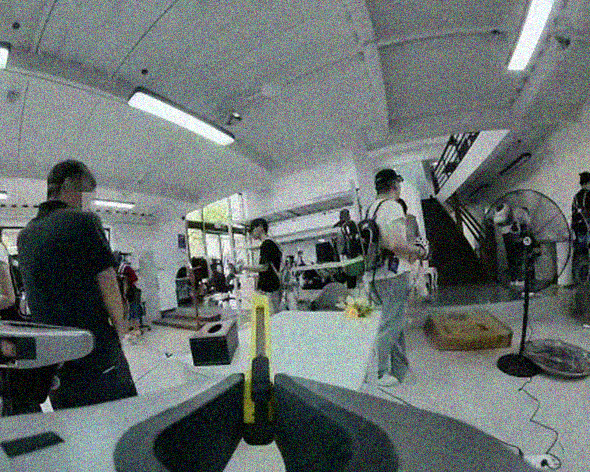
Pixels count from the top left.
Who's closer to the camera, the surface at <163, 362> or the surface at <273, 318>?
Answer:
Of the surface at <163, 362> and the surface at <273, 318>, the camera is closer to the surface at <273, 318>.
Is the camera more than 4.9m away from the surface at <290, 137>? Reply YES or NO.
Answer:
NO
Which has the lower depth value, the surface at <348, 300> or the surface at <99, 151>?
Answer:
Comparing the surface at <348, 300> with the surface at <99, 151>, the nearer to the camera is the surface at <348, 300>.
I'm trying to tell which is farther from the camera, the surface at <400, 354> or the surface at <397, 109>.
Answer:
Looking at the surface at <400, 354> and the surface at <397, 109>, the one further back is the surface at <397, 109>.
